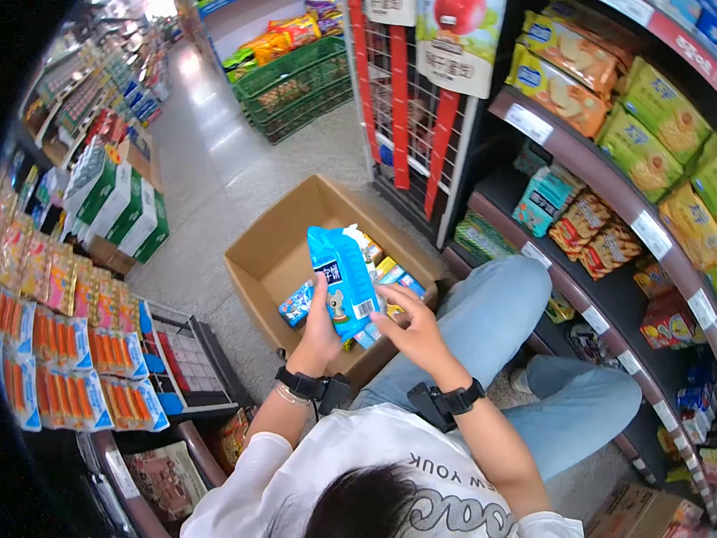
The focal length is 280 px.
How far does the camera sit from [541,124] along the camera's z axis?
0.330 meters

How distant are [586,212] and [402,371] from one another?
1.681 ft

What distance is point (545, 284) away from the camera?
1.452 ft

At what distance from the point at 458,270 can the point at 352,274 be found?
662mm

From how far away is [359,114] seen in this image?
76.5 centimetres

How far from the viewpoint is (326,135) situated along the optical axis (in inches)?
52.93

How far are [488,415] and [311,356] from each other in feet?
0.828

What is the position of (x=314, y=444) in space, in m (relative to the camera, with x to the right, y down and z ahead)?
(-0.065, 0.219, 0.297)

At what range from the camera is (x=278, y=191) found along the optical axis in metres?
1.299

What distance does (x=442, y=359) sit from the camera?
32.4cm

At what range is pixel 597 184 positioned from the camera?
0.284 metres

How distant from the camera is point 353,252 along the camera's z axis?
1.264 feet

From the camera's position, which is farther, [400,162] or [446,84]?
[400,162]

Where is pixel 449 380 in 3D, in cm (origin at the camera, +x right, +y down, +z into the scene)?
(11.1, 14.2, 31.5)

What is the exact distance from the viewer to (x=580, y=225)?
0.442 m

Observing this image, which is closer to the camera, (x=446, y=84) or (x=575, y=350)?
(x=446, y=84)

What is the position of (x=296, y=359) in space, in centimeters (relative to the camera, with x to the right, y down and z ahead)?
(-9.3, 12.9, 37.8)

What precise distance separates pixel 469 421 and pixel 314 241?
324 mm

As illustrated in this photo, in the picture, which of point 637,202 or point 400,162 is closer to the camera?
point 637,202

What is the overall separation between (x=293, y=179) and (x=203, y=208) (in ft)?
1.886

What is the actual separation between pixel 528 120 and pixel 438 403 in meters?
0.459
